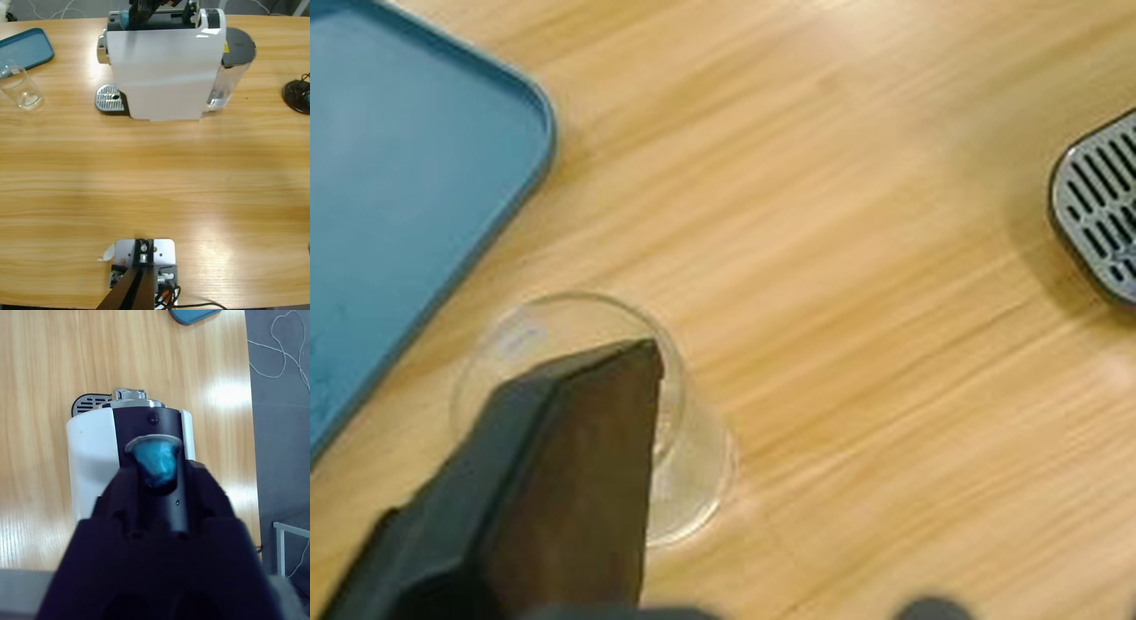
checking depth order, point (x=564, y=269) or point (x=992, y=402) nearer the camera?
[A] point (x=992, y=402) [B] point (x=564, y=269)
[A] point (x=992, y=402)

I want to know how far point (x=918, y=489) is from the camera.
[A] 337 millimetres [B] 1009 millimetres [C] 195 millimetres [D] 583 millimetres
[A] 337 millimetres

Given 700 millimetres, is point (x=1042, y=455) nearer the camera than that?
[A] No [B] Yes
[B] Yes

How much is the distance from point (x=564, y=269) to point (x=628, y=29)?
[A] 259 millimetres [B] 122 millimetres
[B] 122 millimetres

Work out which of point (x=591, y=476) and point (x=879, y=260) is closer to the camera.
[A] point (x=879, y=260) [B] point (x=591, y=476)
[B] point (x=591, y=476)

